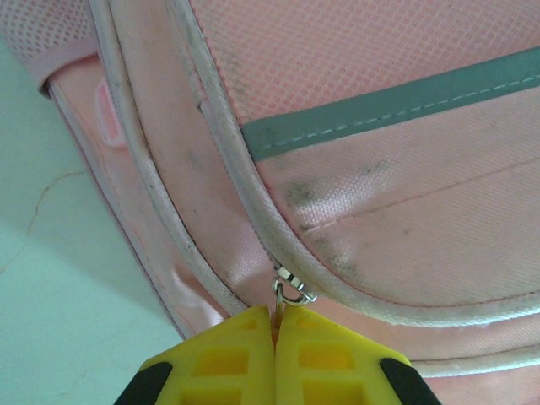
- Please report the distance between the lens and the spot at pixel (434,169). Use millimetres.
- about 78 millimeters
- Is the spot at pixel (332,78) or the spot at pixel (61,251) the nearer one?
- the spot at pixel (332,78)
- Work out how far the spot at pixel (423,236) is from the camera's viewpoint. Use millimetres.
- about 80 millimeters
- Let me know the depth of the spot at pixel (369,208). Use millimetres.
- about 79 millimeters
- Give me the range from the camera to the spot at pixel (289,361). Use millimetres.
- about 64 millimeters
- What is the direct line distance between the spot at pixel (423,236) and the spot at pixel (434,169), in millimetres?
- about 16 millimeters
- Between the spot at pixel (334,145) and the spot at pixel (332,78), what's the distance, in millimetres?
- about 15 millimeters
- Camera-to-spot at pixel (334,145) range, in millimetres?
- about 76 millimeters
